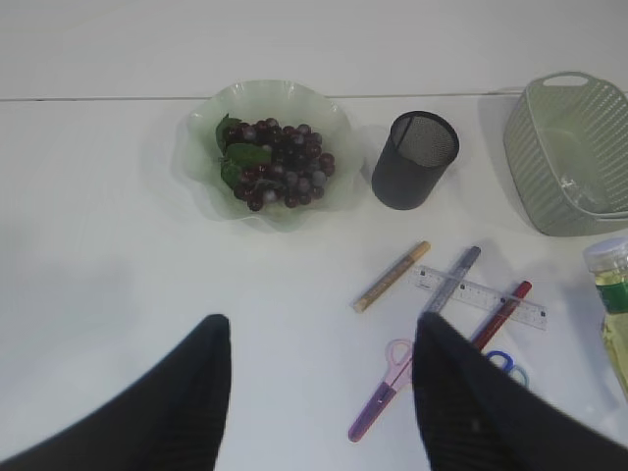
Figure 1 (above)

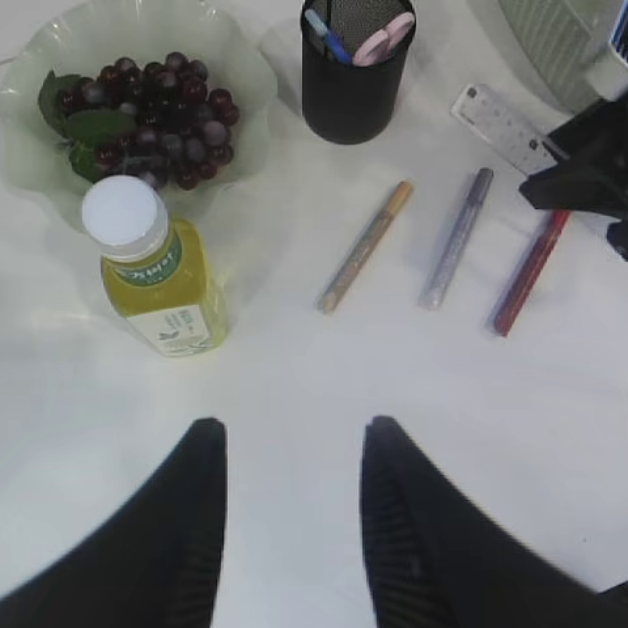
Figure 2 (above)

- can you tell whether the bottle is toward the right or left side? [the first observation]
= right
